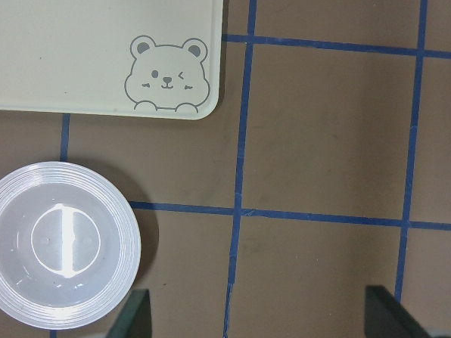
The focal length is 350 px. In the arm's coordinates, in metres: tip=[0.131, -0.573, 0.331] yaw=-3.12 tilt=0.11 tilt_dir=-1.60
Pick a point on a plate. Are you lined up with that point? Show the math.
Plate: pixel (60, 244)
Where the gripper would land: (237, 214)
Error right in the picture ≈ -0.248 m
Error up in the picture ≈ -0.038 m
Picture right, in the arm's axes = (cos(yaw), sin(yaw)) = (cos(-3.12), sin(-3.12)) = (-1.000, -0.022)
Picture up, in the arm's axes = (-sin(yaw), cos(yaw)) = (0.022, -1.000)
Move = error right × picture right + error up × picture up = -0.248 × (-1.000, -0.022) + (-0.038) × (0.022, -1.000) = (0.247, 0.043) m
Goal = tip + move = (0.131, -0.573) + (0.247, 0.043) = (0.378, -0.530) m
Length of the move = √(0.247² + 0.043²) = 0.251 m
Lined up (within 0.02 m)? 0.251 ≥ 0.02, so no
